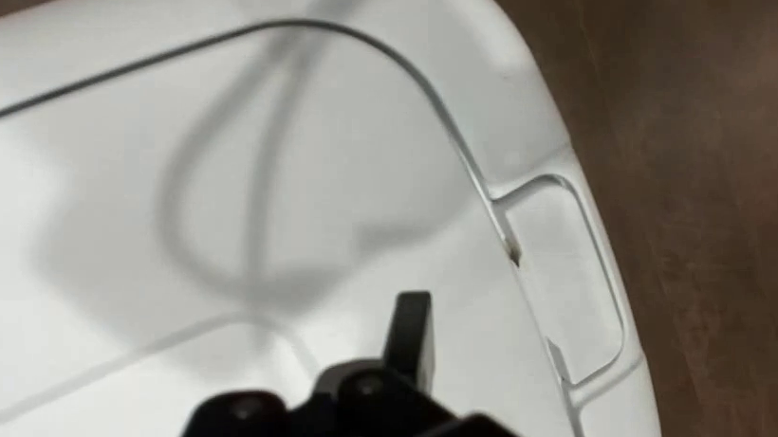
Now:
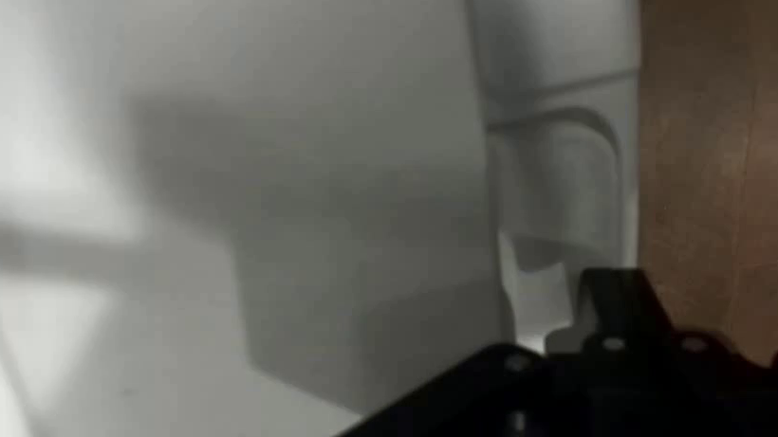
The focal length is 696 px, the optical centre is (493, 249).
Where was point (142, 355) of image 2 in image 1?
hidden
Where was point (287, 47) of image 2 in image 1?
[382, 198]
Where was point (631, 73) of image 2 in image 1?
[566, 144]
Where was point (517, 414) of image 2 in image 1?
on the gripper
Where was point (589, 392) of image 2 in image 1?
on the gripper
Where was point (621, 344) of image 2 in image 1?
on the gripper
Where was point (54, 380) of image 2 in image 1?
hidden
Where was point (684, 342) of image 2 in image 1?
on the gripper
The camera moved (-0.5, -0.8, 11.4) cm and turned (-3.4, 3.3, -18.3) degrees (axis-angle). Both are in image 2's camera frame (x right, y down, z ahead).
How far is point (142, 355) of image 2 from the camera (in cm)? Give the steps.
Match in image 1: hidden, so can't triangulate
Estimated depth ≈ 15.3 cm
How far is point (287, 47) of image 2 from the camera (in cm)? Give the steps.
Match in image 1: (382, 198)
Lens distortion: small
With the camera's turn undone = (382, 198) rotated by (3.4, -3.3, 18.3) degrees = (369, 117)
Shift in x = 369 − 287 = 82 px
Pixels from centre = 369 − 493 = -124 px
Depth = (focal length × move right − pixels from centre × move ahead) / shift = (696 × (-0.5) − (-124) × 11.4) / 82 = (-348 − (-1413.6)) / 82 = 1065.6 / 82 = 13.0 cm
